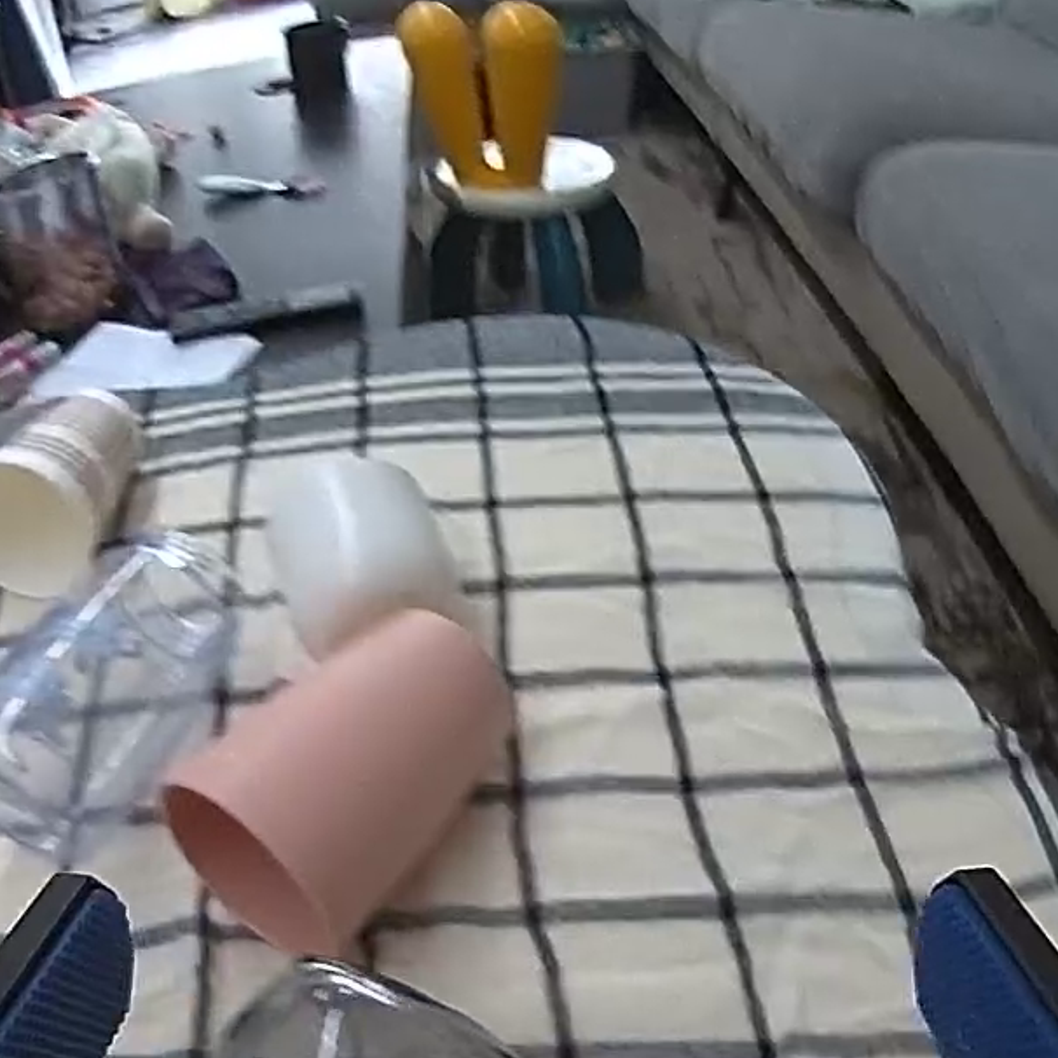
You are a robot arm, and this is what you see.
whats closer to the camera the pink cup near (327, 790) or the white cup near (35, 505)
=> pink cup
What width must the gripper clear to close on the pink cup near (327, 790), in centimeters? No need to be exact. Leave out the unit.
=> 7
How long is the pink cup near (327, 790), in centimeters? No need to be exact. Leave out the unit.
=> 12
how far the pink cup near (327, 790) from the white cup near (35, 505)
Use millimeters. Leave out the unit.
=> 224
